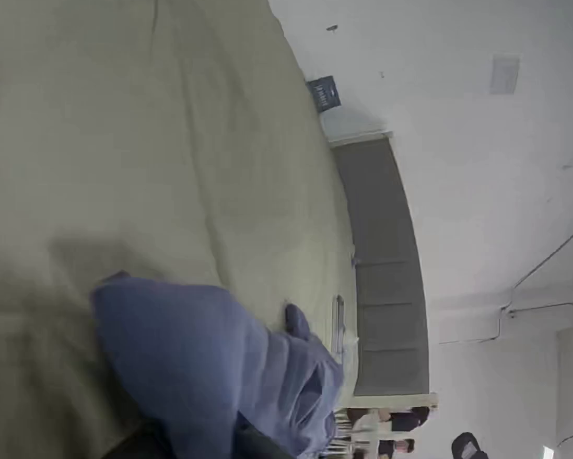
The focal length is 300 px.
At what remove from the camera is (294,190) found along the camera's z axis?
0.432m

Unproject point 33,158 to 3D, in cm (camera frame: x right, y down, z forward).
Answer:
(-7.5, -2.7, 6.7)

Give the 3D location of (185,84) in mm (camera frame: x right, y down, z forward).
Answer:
(-58, -96, 172)

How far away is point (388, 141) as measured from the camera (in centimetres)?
140.7

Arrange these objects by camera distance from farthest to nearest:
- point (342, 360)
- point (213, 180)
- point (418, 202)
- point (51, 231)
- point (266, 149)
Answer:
point (418, 202) → point (342, 360) → point (266, 149) → point (213, 180) → point (51, 231)

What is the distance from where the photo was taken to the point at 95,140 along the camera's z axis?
0.312 ft

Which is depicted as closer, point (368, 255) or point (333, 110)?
point (368, 255)

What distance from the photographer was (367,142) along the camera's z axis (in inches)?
56.16

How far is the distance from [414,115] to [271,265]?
1.419 meters

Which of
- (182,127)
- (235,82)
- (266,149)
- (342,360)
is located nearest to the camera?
(182,127)

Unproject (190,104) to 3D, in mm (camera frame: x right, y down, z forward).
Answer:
(-56, -82, 174)

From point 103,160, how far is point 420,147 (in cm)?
175.9

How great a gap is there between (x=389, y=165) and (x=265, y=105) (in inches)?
43.51

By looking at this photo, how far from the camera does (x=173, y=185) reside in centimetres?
14.2

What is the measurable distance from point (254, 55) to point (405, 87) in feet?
3.690

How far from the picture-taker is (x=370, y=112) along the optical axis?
137.5 cm

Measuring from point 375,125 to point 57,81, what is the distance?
1552 mm

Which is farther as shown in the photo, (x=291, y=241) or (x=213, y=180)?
(x=291, y=241)

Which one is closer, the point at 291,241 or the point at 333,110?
the point at 291,241

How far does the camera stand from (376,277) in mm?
1103

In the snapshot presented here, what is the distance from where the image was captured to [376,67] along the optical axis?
3.773 ft

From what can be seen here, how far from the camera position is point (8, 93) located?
0.059 m
